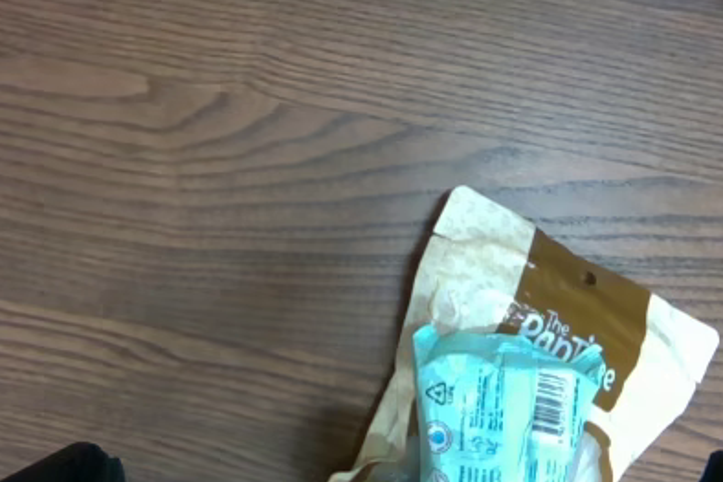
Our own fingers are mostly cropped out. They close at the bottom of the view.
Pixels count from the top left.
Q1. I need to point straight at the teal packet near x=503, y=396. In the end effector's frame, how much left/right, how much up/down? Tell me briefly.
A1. Shift 4.3 cm right and 8.2 cm down.

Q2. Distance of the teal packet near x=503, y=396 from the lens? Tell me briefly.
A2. 24.3 cm, roughly.

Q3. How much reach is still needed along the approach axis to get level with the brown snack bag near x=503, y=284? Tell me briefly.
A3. 16.2 cm more.

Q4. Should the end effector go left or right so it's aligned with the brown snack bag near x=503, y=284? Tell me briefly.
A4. Pretty sure it's right.

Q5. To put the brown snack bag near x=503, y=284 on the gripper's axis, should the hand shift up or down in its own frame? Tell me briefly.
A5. You'd move down.

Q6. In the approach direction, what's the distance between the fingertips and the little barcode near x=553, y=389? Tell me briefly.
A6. 12.7 cm in the pointing direction.

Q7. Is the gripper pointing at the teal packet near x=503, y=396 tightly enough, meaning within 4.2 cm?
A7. No.

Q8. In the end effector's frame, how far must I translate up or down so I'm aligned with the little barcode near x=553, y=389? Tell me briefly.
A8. It's 7.9 cm down.

